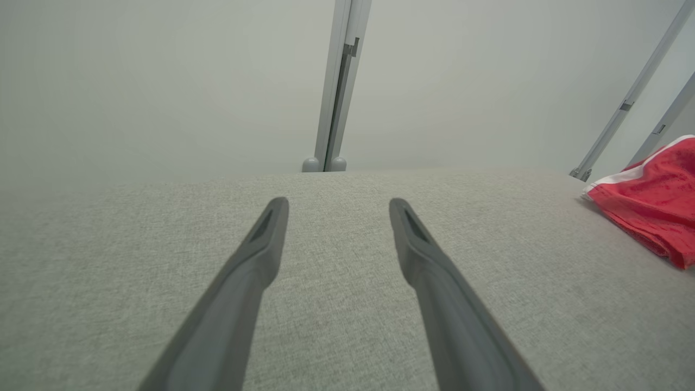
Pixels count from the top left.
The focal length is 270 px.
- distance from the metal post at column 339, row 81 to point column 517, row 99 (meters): 0.522
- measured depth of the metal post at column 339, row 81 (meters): 0.563
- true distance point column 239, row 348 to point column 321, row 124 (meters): 0.555
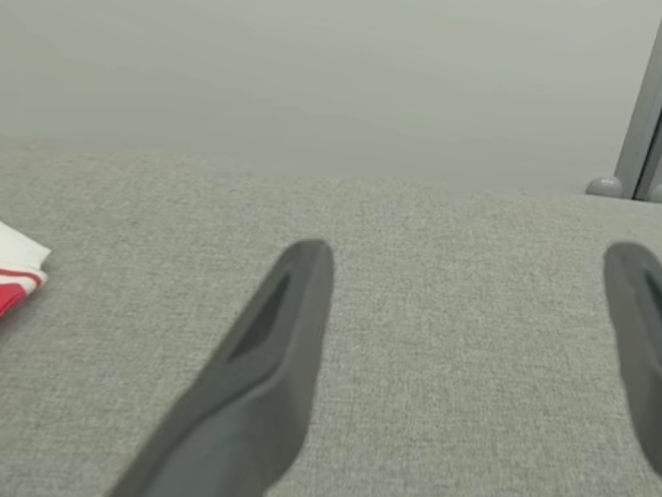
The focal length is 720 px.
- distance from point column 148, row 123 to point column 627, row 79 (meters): 0.485
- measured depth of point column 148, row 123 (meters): 0.768
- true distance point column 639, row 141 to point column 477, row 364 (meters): 0.513
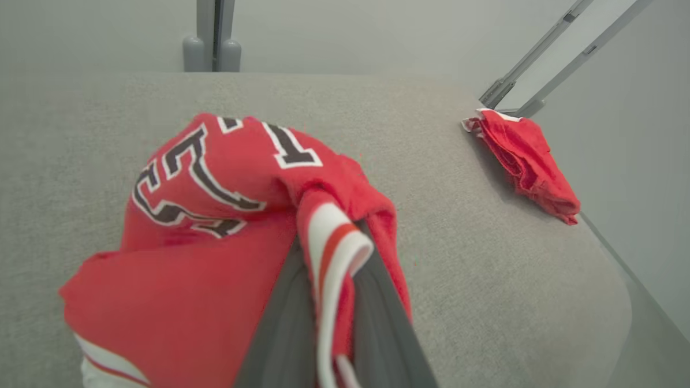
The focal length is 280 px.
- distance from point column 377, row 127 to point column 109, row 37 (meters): 0.479
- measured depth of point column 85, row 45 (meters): 0.438
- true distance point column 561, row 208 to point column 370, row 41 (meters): 0.528
